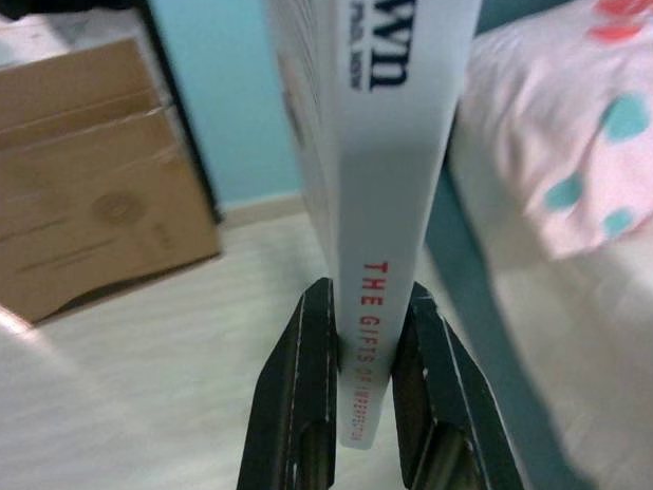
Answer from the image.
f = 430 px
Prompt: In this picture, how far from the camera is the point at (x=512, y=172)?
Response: The camera is 0.506 m from the point at (x=512, y=172).

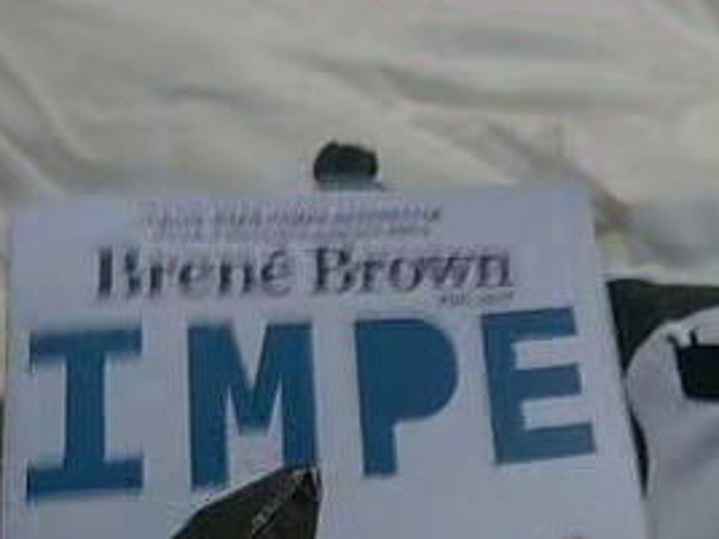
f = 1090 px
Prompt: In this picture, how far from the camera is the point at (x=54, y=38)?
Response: The camera is 0.424 m from the point at (x=54, y=38).

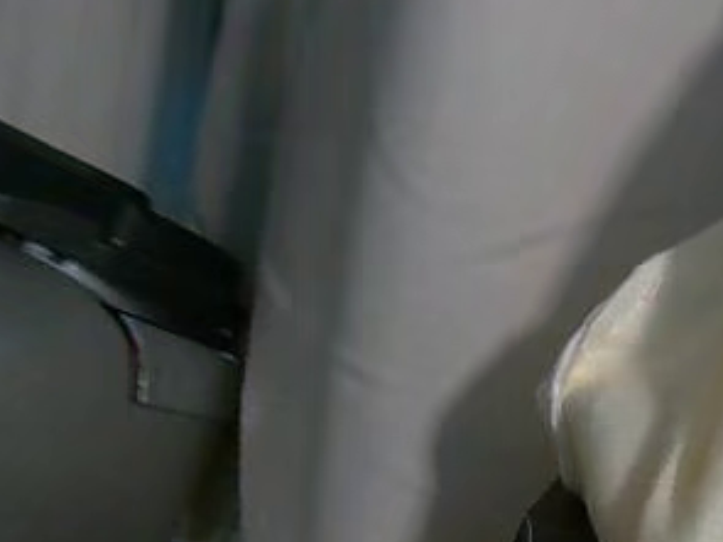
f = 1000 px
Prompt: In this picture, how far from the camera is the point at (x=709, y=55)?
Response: The camera is 0.109 m from the point at (x=709, y=55).

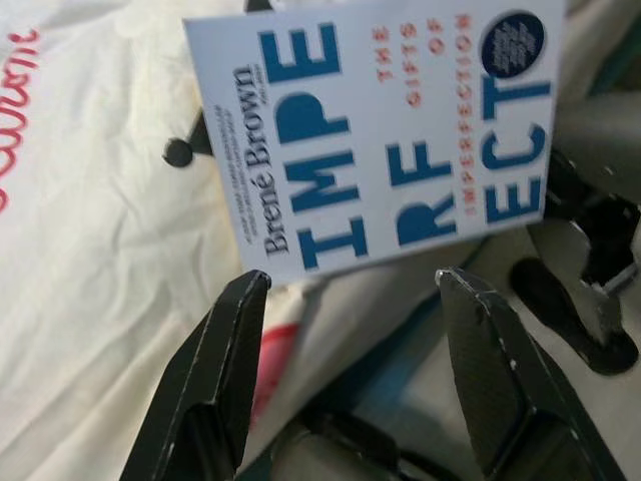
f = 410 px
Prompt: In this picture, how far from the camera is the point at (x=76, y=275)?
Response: The camera is 0.218 m from the point at (x=76, y=275).

